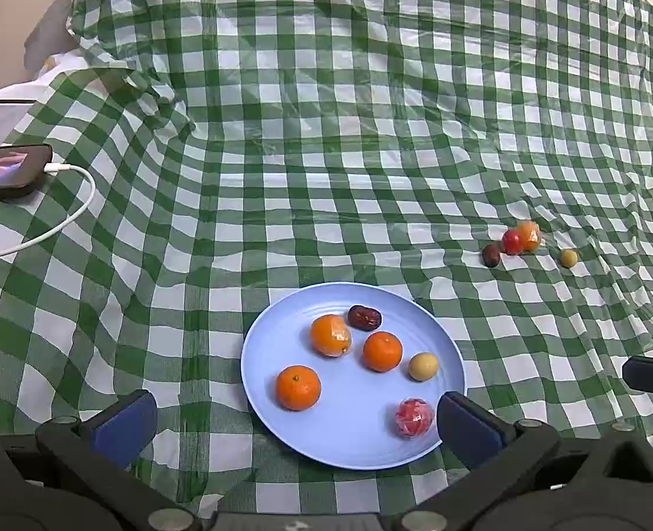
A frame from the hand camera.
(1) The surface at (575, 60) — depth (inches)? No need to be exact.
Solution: About 27 inches.
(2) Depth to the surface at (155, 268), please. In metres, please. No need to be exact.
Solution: About 0.42 metres.
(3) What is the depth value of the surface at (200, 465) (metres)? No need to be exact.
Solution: About 0.29 metres.
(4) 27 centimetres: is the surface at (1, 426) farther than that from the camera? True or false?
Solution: False.
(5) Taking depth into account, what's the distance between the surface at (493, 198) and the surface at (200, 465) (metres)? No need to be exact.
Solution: About 0.56 metres.
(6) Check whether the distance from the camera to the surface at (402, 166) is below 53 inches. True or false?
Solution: True.
